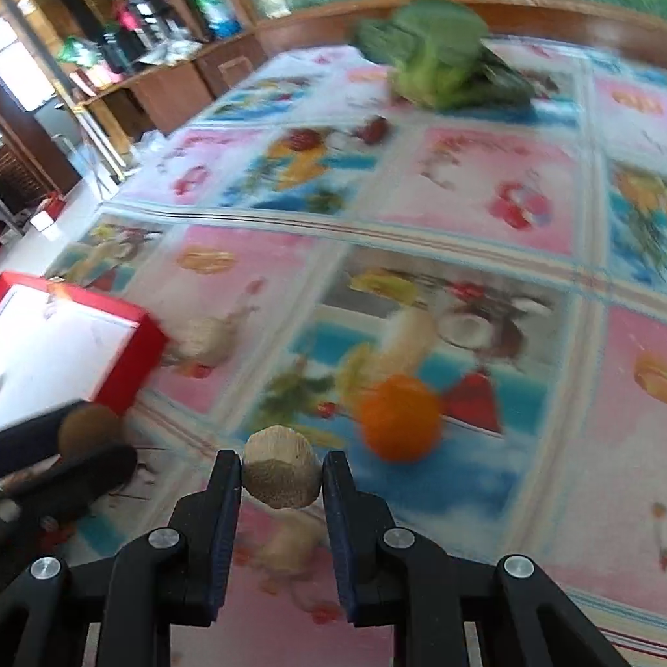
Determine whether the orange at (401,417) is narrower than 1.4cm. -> nope
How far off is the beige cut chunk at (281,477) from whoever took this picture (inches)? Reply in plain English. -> Along the camera's viewing axis, the beige cut chunk at (281,477) is 4.3in out.
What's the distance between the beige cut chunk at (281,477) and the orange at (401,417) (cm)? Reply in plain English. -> The estimated distance from the orange at (401,417) to the beige cut chunk at (281,477) is 5.2cm.
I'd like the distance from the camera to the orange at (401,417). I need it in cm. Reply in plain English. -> The orange at (401,417) has a depth from the camera of 13.5cm.
